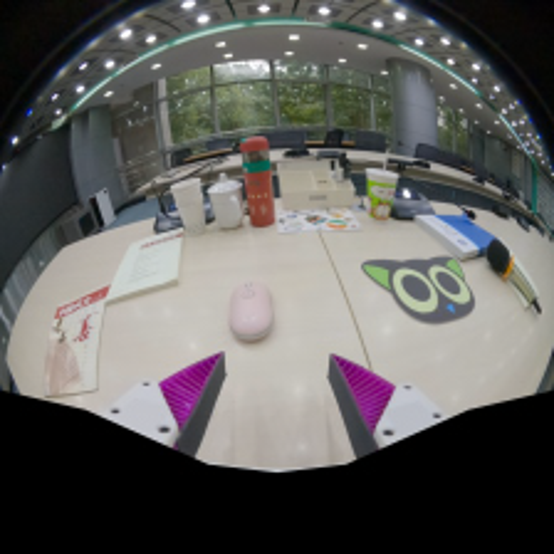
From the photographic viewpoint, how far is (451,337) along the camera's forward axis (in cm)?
22.7

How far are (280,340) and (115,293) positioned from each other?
347 mm

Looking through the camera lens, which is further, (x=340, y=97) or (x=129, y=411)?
(x=340, y=97)

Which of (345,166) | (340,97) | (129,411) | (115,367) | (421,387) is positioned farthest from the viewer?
(340,97)

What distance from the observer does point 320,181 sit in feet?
1.978

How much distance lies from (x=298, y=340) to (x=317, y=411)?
0.323 ft

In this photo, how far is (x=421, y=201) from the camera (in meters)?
0.553

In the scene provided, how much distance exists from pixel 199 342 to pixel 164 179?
1.790 metres

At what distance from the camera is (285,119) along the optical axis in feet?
13.066

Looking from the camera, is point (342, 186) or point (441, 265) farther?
point (342, 186)

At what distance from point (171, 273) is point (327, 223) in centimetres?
37.8

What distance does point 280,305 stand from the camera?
0.317m

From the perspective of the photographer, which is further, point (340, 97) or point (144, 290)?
point (340, 97)

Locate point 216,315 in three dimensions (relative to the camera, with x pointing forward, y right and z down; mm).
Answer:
(309, -90, 58)

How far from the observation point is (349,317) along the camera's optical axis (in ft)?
0.939

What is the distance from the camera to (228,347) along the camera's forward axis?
26.3 cm

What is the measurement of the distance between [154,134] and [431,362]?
5.604 meters

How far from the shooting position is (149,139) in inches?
140.16

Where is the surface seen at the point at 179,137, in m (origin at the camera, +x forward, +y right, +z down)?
(3.854, -2.278, -3.230)

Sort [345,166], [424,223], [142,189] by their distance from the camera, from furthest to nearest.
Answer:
[142,189] → [345,166] → [424,223]

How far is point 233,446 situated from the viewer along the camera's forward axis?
161mm

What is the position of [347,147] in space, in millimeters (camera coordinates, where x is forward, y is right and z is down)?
(2862, 1113, -2051)

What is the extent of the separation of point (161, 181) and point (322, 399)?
1.841 metres
